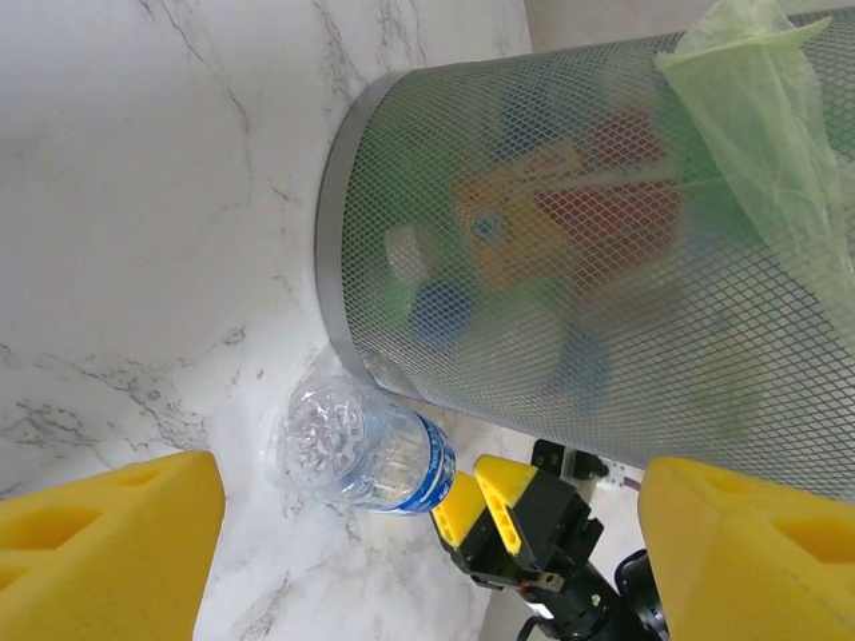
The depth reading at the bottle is three hundred nine millimetres.
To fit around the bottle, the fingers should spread sixty-six millimetres.
